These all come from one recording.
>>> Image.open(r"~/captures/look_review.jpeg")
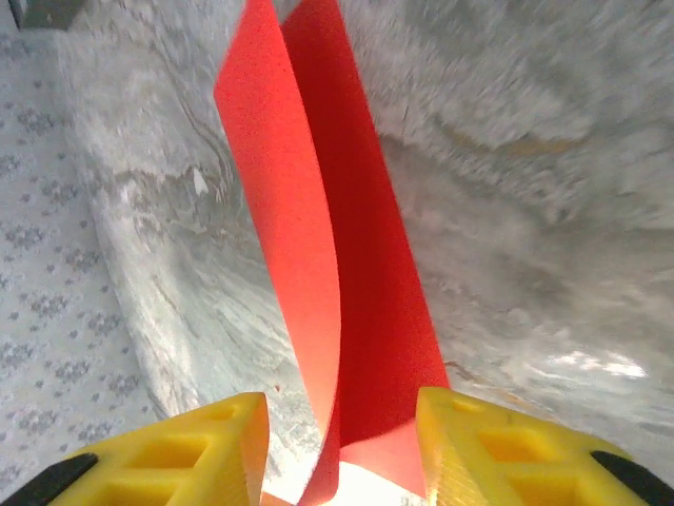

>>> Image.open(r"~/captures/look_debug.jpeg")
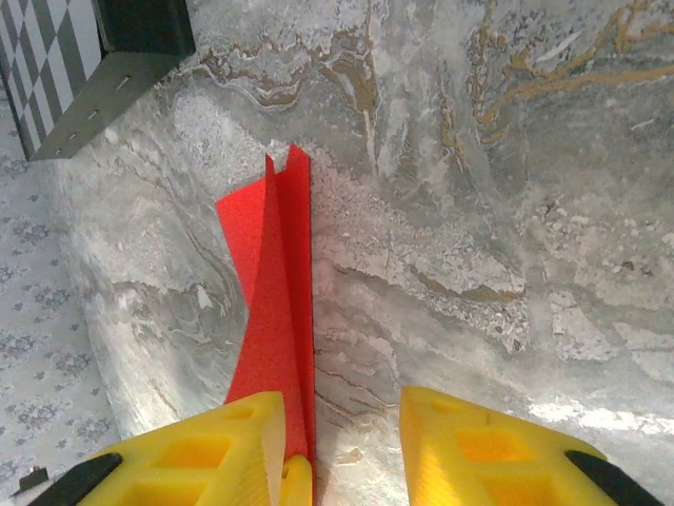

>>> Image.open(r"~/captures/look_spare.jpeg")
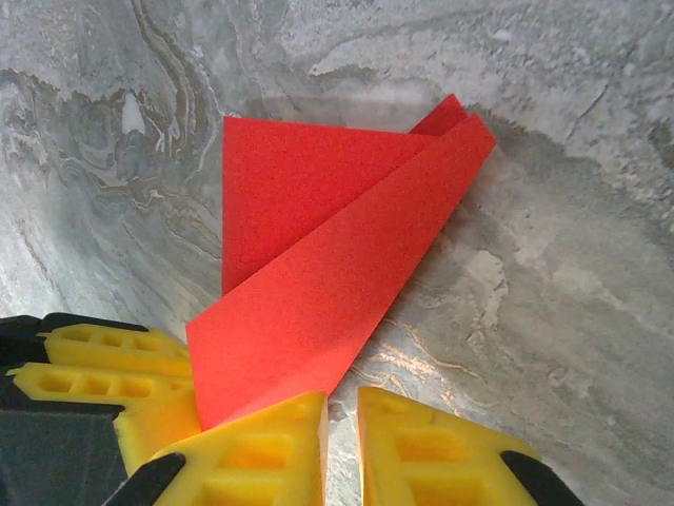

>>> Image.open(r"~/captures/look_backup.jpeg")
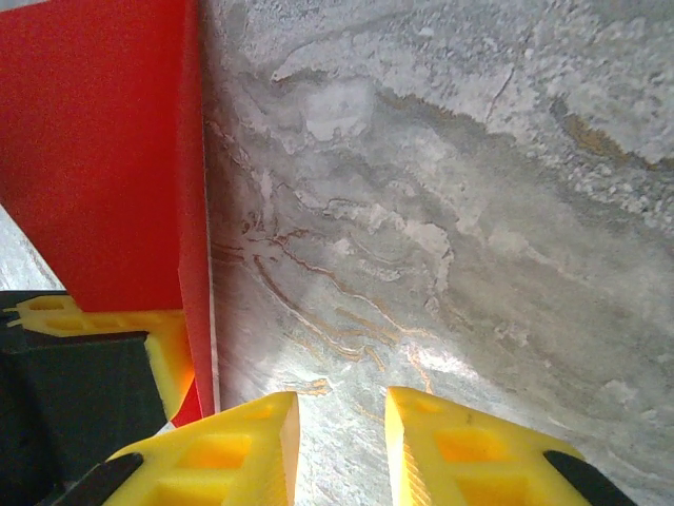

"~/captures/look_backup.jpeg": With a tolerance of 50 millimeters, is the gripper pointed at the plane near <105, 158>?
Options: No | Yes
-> No
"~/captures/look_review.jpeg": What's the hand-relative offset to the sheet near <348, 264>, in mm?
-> right by 3 millimeters, up by 1 millimeter, forward by 72 millimeters
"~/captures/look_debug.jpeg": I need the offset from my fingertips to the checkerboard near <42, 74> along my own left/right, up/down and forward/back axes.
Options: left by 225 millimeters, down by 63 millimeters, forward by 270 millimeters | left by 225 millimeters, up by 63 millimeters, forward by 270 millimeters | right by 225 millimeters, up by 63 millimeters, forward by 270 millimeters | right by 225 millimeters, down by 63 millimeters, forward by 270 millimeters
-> left by 225 millimeters, up by 63 millimeters, forward by 270 millimeters
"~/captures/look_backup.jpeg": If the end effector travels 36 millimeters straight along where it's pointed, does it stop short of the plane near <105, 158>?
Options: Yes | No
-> Yes
